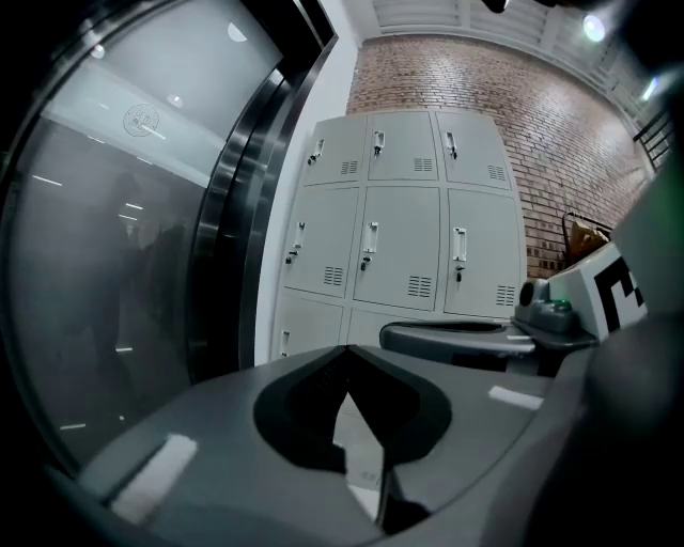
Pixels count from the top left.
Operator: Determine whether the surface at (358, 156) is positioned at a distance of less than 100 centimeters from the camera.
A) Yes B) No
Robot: A) Yes
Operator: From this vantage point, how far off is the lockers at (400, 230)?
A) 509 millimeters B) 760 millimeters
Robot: A) 509 millimeters
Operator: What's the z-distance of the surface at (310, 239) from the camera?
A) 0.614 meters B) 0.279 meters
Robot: A) 0.614 meters
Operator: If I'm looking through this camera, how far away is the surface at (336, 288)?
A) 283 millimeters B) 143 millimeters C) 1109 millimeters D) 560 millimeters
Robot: D) 560 millimeters
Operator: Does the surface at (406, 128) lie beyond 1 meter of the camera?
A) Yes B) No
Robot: B) No
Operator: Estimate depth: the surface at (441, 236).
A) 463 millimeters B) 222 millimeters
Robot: A) 463 millimeters
